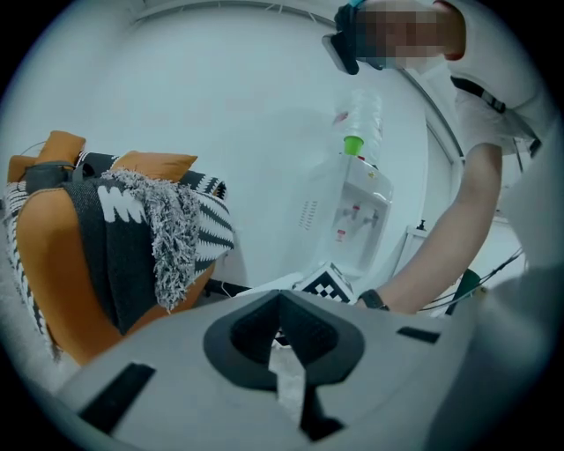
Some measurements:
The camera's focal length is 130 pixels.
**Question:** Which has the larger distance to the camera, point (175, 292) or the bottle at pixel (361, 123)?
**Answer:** bottle at pixel (361, 123)

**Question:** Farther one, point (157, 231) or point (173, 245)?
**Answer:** point (173, 245)

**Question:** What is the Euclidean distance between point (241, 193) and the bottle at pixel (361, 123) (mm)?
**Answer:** 644

